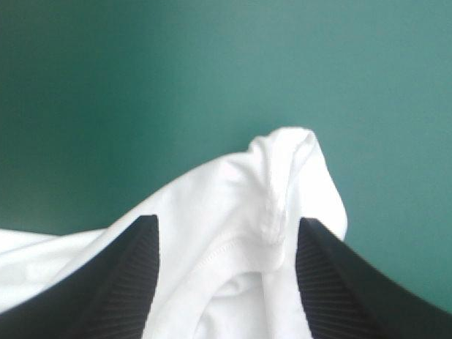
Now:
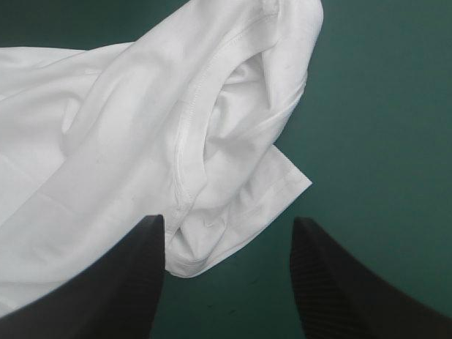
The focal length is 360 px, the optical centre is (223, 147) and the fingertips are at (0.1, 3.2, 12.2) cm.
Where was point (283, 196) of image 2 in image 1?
out of view
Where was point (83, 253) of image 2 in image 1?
out of view
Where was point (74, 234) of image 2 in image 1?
out of view
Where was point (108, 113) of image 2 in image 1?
out of view
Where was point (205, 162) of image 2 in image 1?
out of view
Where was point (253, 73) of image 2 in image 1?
[251, 287]
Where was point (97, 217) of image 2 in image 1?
out of view
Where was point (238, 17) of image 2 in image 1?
[228, 223]
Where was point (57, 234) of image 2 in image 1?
out of view
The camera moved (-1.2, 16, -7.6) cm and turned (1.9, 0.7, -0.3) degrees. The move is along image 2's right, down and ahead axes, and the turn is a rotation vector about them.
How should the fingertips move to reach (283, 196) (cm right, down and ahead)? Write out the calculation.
Same point in image 1: out of view, so can't triangulate
Estimated depth ≈ 30.5 cm
Right of the camera = (x − centre x) × depth / focal length = (283 − 223) × 30.5 / 360 = 5.1 cm
Down from the camera = (y − centre y) × depth / focal length = (196 − 147) × 30.5 / 360 = 4.2 cm
Offset = (right, down, depth) − fingertips = (5.1, 4.2, 30.5) − (0.1, 3.2, 12.2) = (5.0, 1.0, 18.3) cm
Between the fingers? no
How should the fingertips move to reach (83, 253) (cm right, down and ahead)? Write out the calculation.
Same point in image 1: out of view, so can't triangulate
Estimated depth ≈ 29.9 cm
Right of the camera ≈ -11.5 cm
Down from the camera ≈ 8.7 cm
Offset = (right, down, depth) − fingertips = (-11.5, 8.7, 29.9) − (0.1, 3.2, 12.2) = (-11.6, 5.5, 17.7) cm
Between the fingers? no
